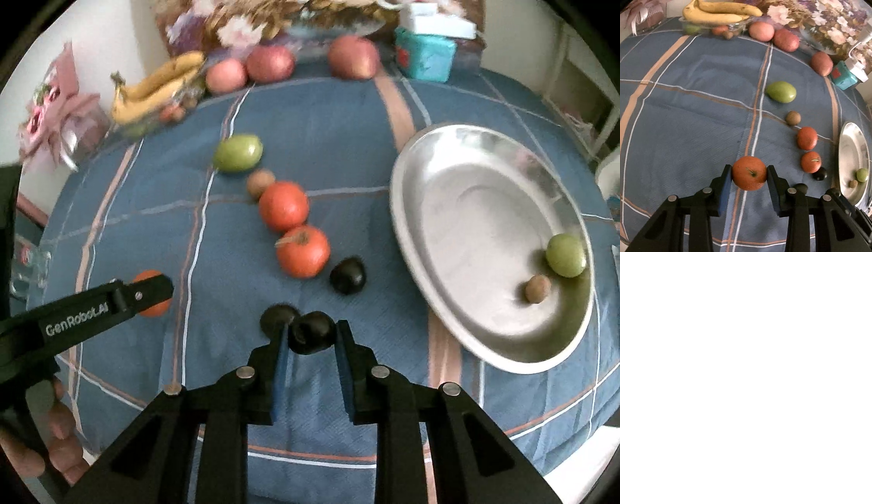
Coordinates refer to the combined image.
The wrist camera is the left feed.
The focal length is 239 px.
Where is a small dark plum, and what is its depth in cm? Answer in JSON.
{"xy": [313, 332], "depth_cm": 10.9}
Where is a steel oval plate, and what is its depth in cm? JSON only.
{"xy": [458, 217], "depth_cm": 17.1}
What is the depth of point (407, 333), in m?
0.149
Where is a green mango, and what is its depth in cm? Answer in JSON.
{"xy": [237, 152], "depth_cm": 19.8}
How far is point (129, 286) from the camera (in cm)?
10.9
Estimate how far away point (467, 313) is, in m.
0.143
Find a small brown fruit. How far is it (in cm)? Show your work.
Pixel: (260, 183)
Edges: (248, 193), (269, 170)
Span in the image = √((269 - 248)² + (193 - 170)²) = 31 px
Physical span ≈ 2.7 cm
Distance from the camera = focal length × physical span / span in the image = 239 × 2.7 / 31 = 20.8 cm
